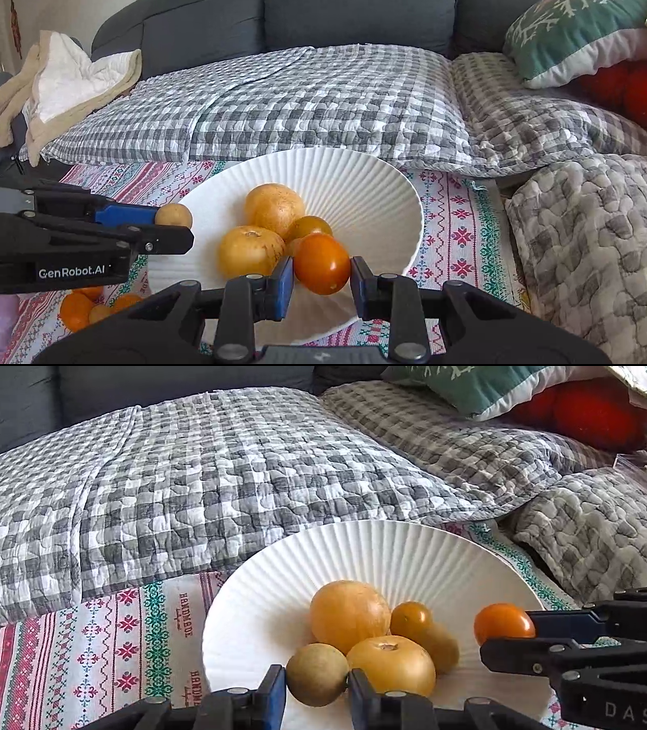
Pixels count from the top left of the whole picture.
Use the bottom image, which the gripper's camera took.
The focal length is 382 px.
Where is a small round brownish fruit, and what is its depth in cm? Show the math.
Location: (316, 681)
Opposite edges: (294, 697), (340, 651)
Size in pixels = √((340 - 294)² + (697 - 651)²) = 65 px
Physical size ≈ 2.6 cm
Distance from the camera = focal length × physical size / size in pixels = 382 × 2.6 / 65 = 15.3 cm
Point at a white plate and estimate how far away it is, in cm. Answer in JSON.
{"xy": [378, 550], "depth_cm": 28.9}
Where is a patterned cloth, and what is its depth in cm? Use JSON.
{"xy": [47, 647], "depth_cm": 25.2}
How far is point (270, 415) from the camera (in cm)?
52.4
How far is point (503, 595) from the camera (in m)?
0.24
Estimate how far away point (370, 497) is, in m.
0.33
